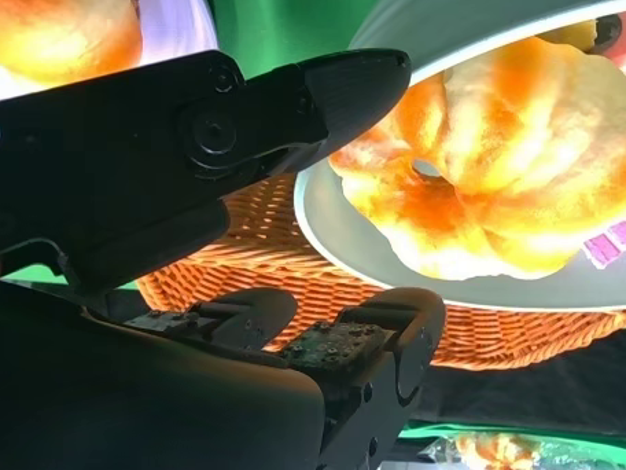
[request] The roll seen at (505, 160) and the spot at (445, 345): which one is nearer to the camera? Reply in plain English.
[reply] It's the roll seen at (505, 160).
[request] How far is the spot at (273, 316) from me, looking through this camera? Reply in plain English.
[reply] Maybe 135 mm.
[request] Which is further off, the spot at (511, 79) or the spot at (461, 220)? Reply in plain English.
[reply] It would be the spot at (461, 220).
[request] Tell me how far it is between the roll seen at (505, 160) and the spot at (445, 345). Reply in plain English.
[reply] About 295 mm apart.
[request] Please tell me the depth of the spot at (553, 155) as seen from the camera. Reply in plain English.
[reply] Roughly 153 mm.
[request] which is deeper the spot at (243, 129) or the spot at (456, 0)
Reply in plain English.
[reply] The spot at (456, 0).
